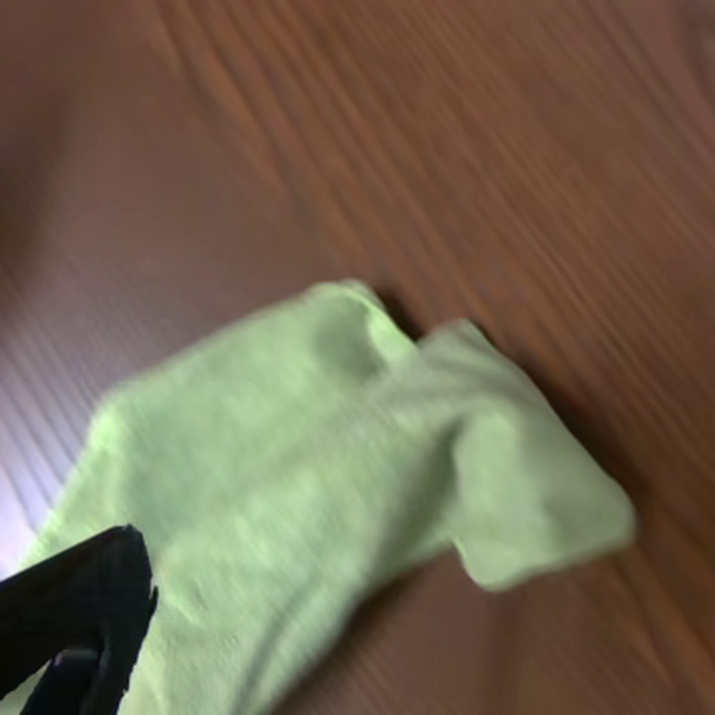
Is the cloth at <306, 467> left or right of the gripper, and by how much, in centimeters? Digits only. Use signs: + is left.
5.1
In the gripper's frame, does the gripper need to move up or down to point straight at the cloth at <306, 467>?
down
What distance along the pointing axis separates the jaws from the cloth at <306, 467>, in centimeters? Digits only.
11.0
